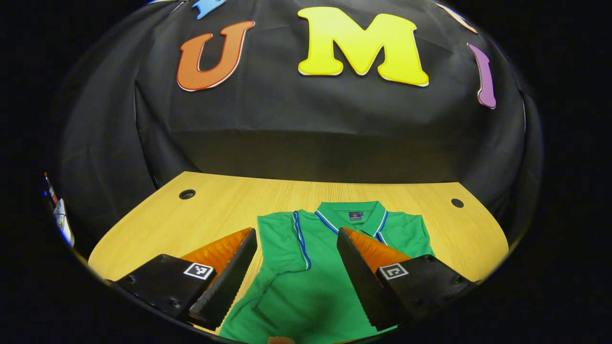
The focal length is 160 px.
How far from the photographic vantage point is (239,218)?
31.6 centimetres

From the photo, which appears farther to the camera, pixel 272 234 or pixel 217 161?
pixel 217 161

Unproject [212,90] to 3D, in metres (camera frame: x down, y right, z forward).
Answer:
(-0.273, -0.266, 0.317)

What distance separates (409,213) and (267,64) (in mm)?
559

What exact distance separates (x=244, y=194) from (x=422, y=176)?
0.572 m

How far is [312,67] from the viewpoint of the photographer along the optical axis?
27.3 centimetres

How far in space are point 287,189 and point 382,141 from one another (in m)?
0.299

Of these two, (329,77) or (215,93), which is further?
(215,93)

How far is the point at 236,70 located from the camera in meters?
0.296

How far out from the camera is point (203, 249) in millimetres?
83

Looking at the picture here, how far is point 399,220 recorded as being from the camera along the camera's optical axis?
0.953 ft

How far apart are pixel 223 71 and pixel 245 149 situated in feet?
0.926

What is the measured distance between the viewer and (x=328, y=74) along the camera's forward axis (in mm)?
274

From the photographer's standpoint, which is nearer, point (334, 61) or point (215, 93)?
point (334, 61)

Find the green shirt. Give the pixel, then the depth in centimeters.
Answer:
(306, 282), 17.8 centimeters

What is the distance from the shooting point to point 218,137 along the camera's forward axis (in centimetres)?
37.2

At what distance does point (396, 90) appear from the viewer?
0.253 metres

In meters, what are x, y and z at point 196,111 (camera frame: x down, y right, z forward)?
(-0.218, -0.329, 0.341)
